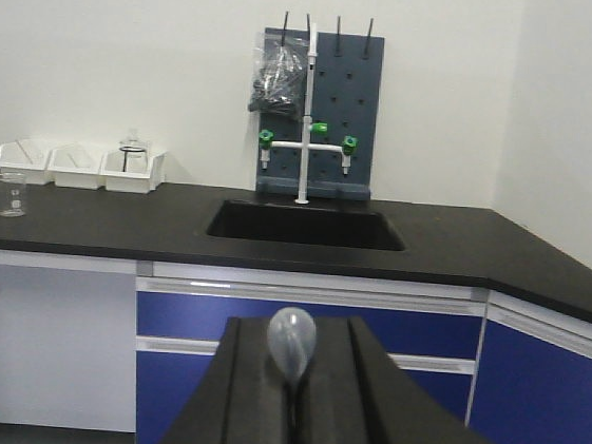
**delta depth the point at (x=382, y=41) vs the point at (x=29, y=213)?
A. 0.2 ft
B. 0.4 ft
C. 0.7 ft
D. 1.3 ft**
D.

**Camera-to-point at (x=197, y=253) range?
A. 1.2 ft
B. 3.7 ft
C. 2.1 ft**
B.

**Camera-to-point at (x=79, y=238) range?
A. 7.7 ft
B. 32.4 ft
C. 15.8 ft
D. 3.8 ft**
D.

**For this image, determine the depth of the point at (x=577, y=43).
A. 4.5 ft
B. 2.4 ft**
A.

**So how far away from us is the point at (x=475, y=231) in this picture?
A. 8.1 ft
B. 5.0 ft**
B.

**Under 3 ft from the camera, the point at (x=233, y=178)?
A. No
B. Yes**
A.

**distance the point at (x=382, y=41) and the point at (x=29, y=213)
A. 2.4 ft
B. 3.9 ft**
B.

